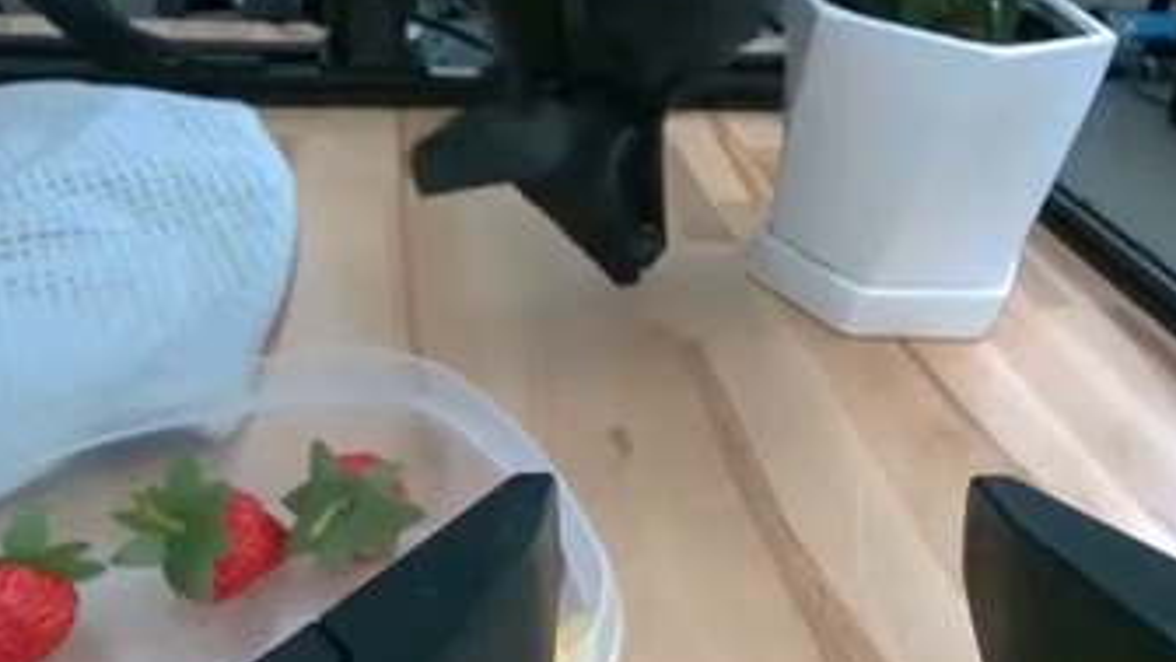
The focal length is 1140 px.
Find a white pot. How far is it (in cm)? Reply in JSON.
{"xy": [936, 120], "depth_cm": 43.3}
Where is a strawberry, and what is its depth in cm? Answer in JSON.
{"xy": [8, 600], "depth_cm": 27.7}
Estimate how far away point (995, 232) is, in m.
0.468
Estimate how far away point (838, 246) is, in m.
0.474
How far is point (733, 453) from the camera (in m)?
0.405
